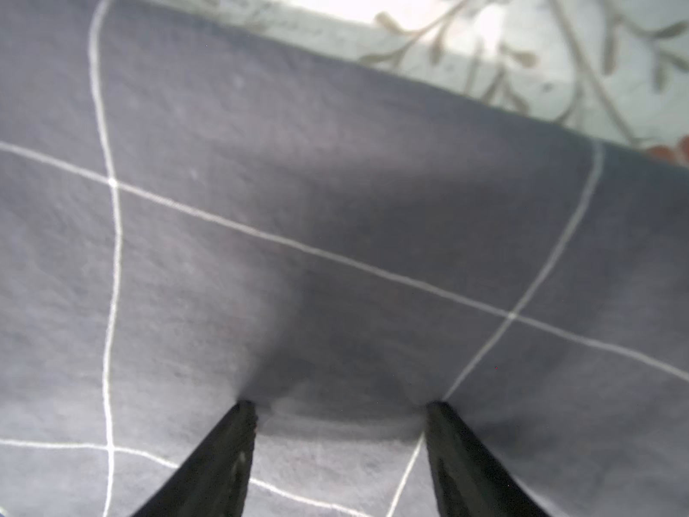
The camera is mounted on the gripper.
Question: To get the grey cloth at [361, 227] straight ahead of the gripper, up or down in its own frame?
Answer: up

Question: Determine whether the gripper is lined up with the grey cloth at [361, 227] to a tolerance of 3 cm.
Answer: no

